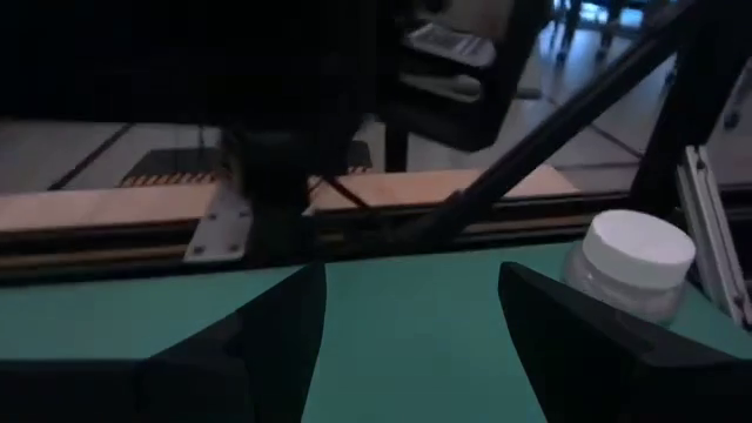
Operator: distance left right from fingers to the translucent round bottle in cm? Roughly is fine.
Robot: right: 12
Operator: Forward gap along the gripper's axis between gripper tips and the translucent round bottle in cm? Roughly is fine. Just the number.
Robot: 8
